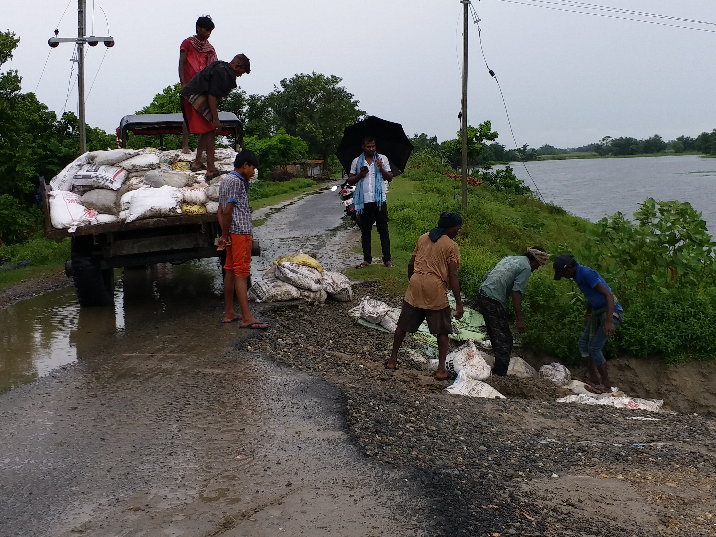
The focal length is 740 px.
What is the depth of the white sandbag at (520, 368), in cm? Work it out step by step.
Edges: (507, 369), (539, 375)
Real span: about 36.4 cm
Span in pixels = sqrt((539 - 507)^2 + (375 - 369)^2) = 33 px
Distance from the camera = focal length * real span / span in pixels = 740 * 36.4 / 33 = 816.2 cm
